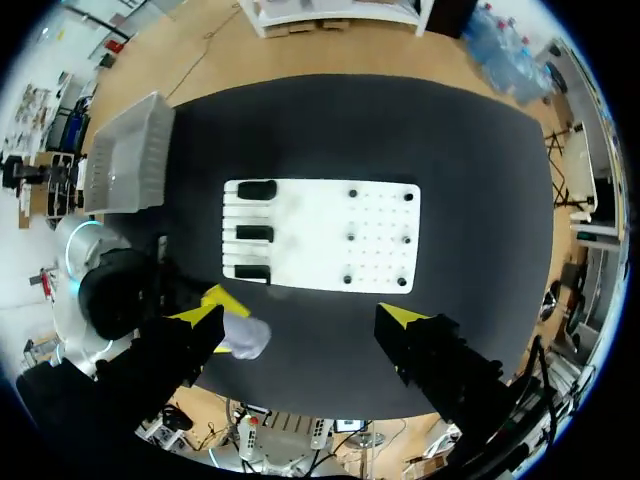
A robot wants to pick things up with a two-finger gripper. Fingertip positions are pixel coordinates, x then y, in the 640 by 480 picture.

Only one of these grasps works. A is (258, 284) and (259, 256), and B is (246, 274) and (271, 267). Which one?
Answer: A

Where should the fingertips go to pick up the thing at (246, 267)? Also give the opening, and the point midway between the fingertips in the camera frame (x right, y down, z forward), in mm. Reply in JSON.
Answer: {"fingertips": [[257, 257], [257, 283]], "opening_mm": 41, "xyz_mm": [-74, 56, 309]}

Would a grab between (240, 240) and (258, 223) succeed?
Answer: No

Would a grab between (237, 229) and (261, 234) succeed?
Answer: No

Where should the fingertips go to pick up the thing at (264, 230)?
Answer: [[259, 246], [260, 218]]

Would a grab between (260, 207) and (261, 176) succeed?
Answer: Yes

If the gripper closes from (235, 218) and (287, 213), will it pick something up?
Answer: No

